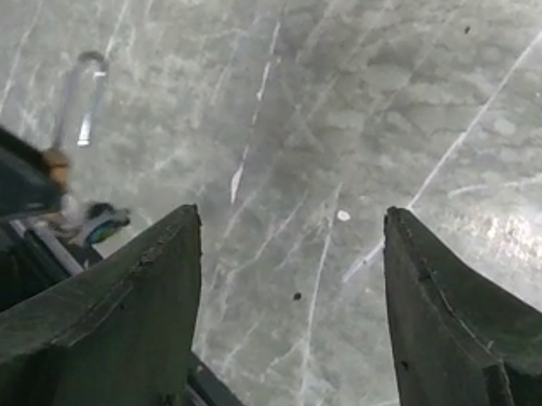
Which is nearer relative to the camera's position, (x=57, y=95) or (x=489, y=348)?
(x=489, y=348)

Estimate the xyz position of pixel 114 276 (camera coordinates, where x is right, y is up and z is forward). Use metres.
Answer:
(-0.023, -0.011, 0.105)

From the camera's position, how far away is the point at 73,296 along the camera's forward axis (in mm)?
98

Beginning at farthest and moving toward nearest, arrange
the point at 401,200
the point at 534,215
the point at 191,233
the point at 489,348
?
the point at 401,200 > the point at 534,215 > the point at 191,233 > the point at 489,348

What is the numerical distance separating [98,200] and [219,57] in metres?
0.178

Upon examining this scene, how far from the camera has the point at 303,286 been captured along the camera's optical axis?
36.3 centimetres

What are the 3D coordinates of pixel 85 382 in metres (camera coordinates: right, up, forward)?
(-0.021, -0.020, 0.081)

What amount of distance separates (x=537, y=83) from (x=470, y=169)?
46 mm

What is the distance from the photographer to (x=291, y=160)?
0.367 metres

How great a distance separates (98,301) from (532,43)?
222 millimetres

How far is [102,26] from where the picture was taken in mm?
525

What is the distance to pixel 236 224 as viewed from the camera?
40.5cm

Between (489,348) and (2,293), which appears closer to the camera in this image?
(489,348)

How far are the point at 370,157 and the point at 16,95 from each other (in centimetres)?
44.8

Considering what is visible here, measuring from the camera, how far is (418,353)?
99mm

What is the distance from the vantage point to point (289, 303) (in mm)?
372

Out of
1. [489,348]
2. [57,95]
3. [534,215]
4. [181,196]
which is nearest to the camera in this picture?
[489,348]

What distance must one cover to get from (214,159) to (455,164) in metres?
0.174

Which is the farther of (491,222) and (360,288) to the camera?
(360,288)

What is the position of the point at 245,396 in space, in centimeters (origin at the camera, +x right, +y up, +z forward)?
(-1.4, -11.1, 40.3)

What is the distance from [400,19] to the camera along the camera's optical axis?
0.309 metres

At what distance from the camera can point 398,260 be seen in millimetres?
121

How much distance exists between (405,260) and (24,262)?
1.833 feet
